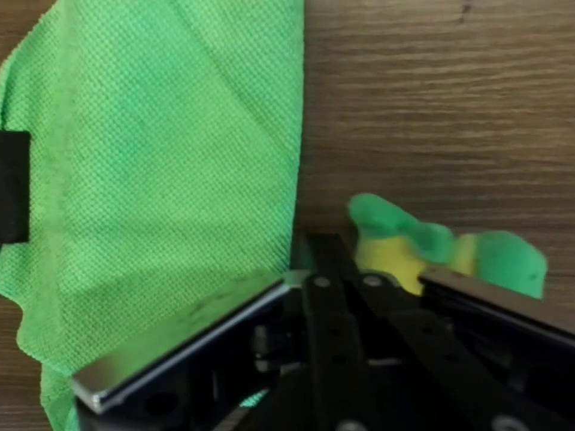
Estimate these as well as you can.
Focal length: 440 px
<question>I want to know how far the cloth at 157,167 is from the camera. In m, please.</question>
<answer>0.167 meters</answer>
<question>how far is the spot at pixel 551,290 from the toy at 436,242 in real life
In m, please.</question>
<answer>0.080 meters</answer>
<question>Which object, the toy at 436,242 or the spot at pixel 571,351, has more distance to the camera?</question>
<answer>the toy at 436,242</answer>
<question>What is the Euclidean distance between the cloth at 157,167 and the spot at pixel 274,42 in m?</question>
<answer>0.063 meters</answer>
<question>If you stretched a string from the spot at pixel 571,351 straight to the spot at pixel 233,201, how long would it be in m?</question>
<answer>0.116 meters</answer>
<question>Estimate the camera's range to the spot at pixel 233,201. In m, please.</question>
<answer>0.174 meters</answer>
